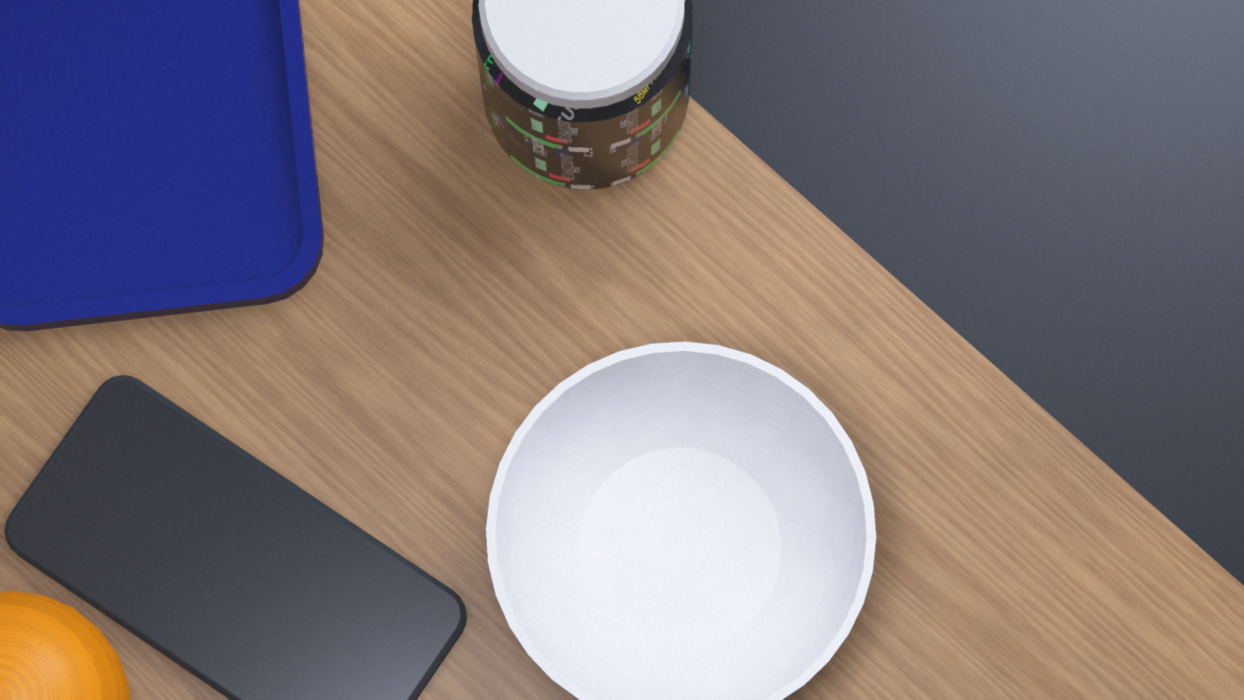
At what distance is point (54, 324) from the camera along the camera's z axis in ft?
4.869

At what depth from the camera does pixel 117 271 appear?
1.490 meters

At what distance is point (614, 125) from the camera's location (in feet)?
4.616

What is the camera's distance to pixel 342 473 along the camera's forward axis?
1.480 m

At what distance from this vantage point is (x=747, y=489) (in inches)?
58.06

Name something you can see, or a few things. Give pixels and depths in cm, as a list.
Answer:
- phone (227, 560): 146.7 cm

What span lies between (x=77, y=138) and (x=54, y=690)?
204mm

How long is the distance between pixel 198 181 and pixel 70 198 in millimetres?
43

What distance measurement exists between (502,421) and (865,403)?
0.398ft

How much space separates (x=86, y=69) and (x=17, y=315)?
89 mm

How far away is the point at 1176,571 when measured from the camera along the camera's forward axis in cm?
147.3

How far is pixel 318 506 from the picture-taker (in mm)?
1470

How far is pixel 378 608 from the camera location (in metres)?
1.464

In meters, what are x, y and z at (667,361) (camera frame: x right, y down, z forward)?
(0.015, 0.004, 1.454)

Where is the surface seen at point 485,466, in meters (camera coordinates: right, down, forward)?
(-0.045, 0.039, 1.481)
